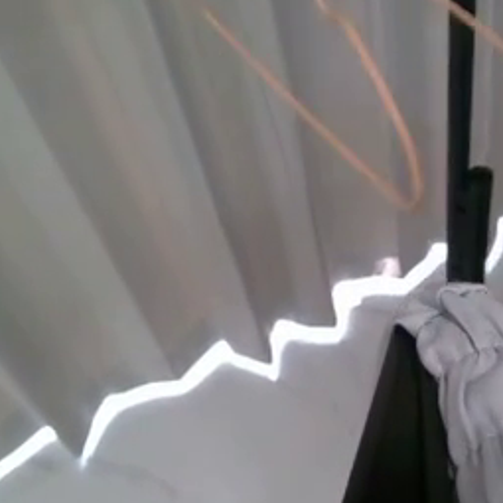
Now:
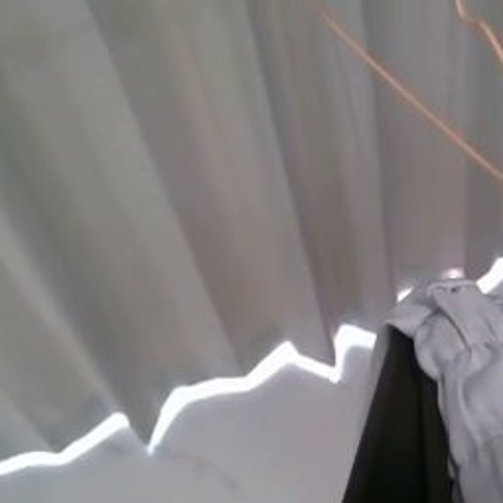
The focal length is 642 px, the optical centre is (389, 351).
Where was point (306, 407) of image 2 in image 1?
[245, 408]
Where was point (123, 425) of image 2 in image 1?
[51, 439]
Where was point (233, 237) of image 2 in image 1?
[154, 237]
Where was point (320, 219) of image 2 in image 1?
[245, 215]
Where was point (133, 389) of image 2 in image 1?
[59, 401]
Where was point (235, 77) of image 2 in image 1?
[141, 70]
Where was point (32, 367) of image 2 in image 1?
out of view
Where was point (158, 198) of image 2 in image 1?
[68, 200]
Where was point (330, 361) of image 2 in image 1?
[267, 359]
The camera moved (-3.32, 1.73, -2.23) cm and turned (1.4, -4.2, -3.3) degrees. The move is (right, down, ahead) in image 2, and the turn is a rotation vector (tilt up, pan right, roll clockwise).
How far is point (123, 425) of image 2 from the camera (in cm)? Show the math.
In image 1: (51, 439)
Lens distortion: small
With the camera's turn undone = (51, 439) rotated by (-1.4, 4.2, 3.3) degrees = (103, 434)
Shift in x = 103 - 123 = -20 px
Pixels from centre = 103 - 389 = -286 px
Depth = (focal length × move right - pixels from centre × move ahead) / shift = (642 × (-3.32) - (-286) × (-2.23)) / (-20) = (-2131.44 - 637.78) / (-20) = -2769.22 / (-20) = 138.5 cm
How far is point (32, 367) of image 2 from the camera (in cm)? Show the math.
In image 1: out of view, so can't triangulate
Depth by eye ≈ 120.5 cm
